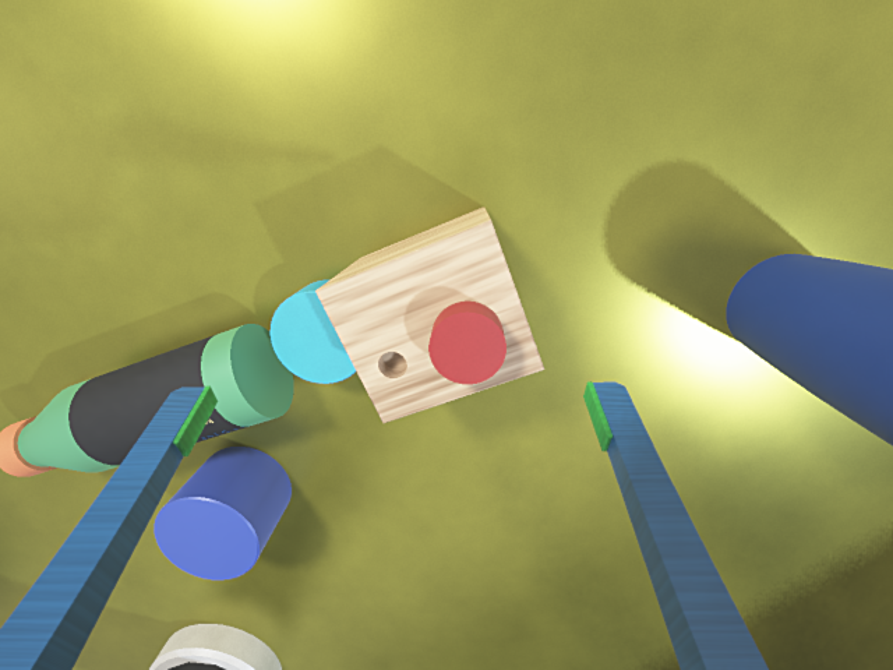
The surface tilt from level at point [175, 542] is 0°.
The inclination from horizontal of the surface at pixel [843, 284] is 89°.
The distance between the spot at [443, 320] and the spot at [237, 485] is 0.16 metres.
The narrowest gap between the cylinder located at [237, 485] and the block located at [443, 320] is 0.11 metres.
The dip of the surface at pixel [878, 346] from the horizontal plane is 90°.
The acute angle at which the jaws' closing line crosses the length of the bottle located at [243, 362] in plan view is 19°.
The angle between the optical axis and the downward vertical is 20°.
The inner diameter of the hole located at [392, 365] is 0.01 metres.
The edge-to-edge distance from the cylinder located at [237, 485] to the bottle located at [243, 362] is 0.02 metres.
